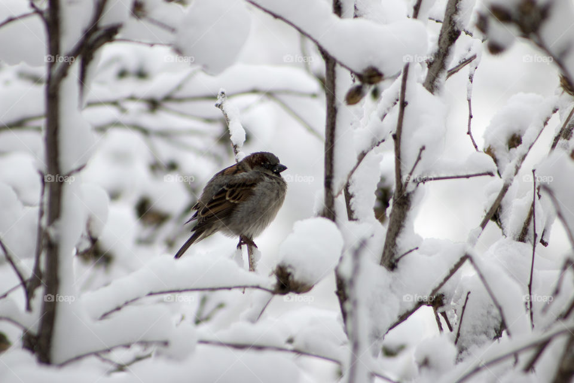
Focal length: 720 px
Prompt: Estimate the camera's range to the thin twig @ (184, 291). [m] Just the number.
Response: 0.771

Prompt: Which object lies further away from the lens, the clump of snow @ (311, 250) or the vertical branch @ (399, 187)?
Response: vertical branch

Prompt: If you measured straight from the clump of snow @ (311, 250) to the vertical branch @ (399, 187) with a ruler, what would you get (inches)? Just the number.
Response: 9.5

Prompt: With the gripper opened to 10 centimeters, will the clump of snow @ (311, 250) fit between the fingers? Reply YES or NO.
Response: YES

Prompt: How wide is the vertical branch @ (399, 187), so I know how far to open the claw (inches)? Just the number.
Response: 0.9

